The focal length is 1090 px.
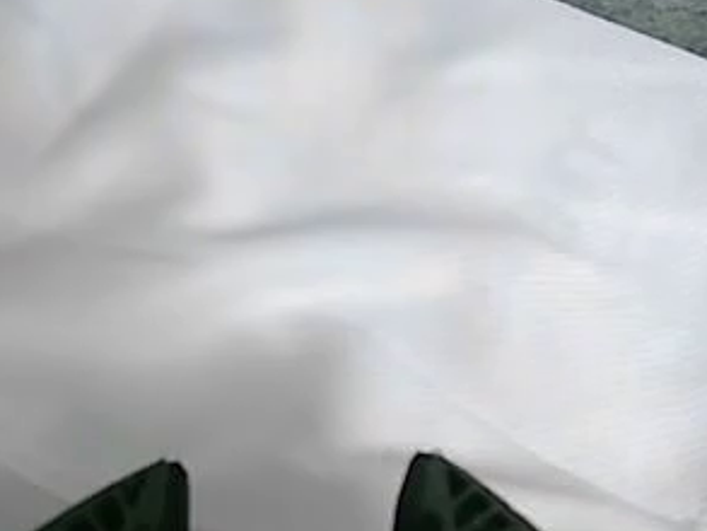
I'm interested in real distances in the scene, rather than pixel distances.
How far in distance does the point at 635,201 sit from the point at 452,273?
3.9cm

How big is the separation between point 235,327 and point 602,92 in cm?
8.8

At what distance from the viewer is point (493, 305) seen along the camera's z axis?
0.660 feet

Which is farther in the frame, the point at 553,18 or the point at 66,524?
the point at 553,18

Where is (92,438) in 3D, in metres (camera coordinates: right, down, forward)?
(-0.043, 0.029, 0.179)

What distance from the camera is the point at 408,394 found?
186 millimetres

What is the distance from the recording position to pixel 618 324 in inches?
7.93

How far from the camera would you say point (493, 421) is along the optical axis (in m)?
0.19

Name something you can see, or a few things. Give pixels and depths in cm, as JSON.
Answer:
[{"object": "white shirt", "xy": [136, 150], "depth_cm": 20.4}]

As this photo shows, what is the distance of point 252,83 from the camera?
0.21 meters

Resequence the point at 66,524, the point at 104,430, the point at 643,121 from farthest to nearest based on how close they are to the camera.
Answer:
the point at 643,121, the point at 104,430, the point at 66,524

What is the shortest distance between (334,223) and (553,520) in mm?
65

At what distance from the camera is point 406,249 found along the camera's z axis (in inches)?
7.97

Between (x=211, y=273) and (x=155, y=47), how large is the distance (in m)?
0.05

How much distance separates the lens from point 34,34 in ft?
0.69

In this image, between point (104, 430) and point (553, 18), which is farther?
point (553, 18)

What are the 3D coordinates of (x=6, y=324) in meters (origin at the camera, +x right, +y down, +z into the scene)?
(-0.059, 0.010, 0.184)

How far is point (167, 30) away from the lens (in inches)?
8.44
